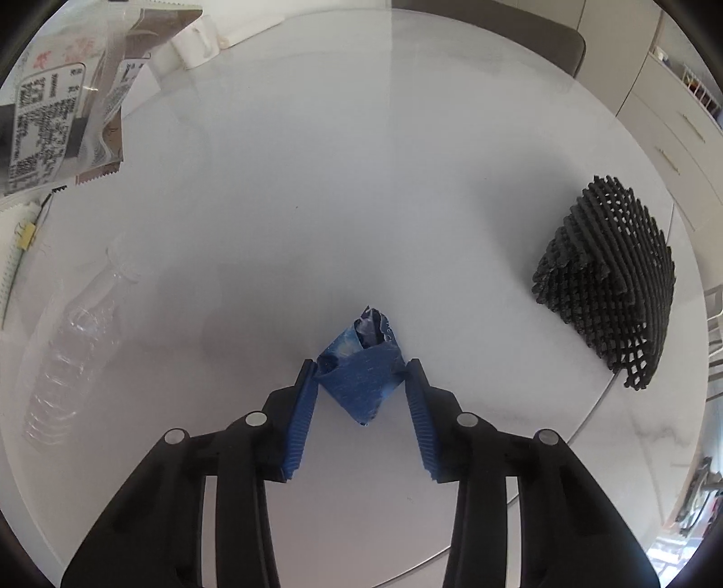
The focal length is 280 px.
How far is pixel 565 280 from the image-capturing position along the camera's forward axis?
127mm

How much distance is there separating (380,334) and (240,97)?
295 millimetres

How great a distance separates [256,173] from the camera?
17.6 cm

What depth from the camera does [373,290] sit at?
142 millimetres

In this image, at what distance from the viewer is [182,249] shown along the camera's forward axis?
0.522ft

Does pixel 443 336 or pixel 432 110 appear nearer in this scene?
pixel 443 336

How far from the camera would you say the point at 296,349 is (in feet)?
0.438

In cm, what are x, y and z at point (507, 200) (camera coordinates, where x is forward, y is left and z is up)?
(15.7, -9.6, 6.4)

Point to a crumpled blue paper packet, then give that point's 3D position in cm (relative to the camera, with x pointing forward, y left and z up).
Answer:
(362, 367), at (11.2, 0.0, -2.8)

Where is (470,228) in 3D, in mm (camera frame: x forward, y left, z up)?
(151, -64, 41)

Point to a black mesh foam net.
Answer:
(610, 290)

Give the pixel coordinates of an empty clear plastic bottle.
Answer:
[68, 344]

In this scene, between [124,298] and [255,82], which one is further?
[255,82]

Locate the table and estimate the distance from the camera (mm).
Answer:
(407, 181), 164 mm

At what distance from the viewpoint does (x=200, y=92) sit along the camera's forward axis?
25.0 cm

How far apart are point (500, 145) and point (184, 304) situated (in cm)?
25.2

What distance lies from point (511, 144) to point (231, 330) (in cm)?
24.1

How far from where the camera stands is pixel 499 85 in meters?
0.214

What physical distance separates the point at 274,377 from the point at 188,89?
1.409ft

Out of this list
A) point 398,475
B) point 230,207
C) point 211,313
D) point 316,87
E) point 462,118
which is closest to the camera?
point 398,475

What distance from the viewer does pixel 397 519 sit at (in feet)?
0.336
